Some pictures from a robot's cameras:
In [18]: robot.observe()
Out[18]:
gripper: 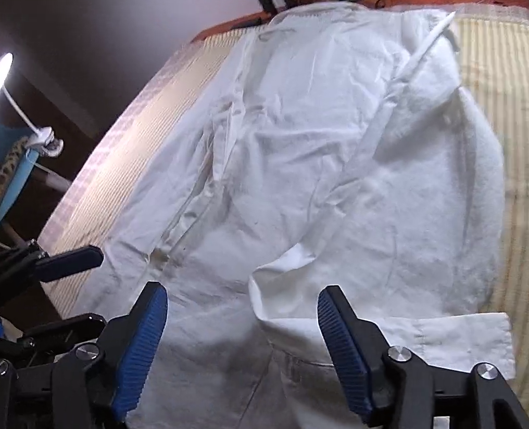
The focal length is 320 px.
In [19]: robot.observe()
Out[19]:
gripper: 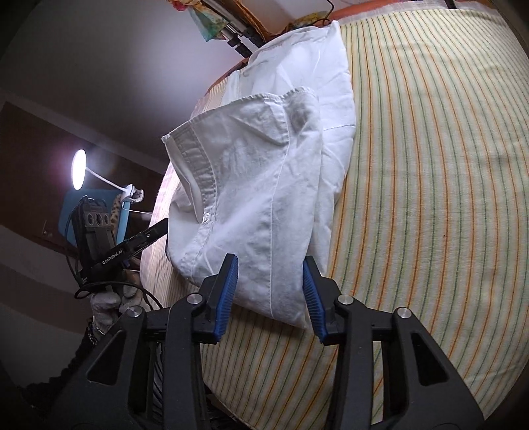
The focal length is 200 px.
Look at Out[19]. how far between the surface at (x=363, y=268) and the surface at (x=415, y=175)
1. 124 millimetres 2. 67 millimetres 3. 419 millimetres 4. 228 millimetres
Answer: 2
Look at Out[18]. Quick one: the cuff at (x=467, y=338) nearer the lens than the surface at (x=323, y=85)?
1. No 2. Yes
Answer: 2
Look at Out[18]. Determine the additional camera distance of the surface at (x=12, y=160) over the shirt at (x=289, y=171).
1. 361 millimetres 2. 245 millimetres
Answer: 1
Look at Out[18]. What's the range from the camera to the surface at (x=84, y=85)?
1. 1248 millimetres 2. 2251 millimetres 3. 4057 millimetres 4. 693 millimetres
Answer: 1
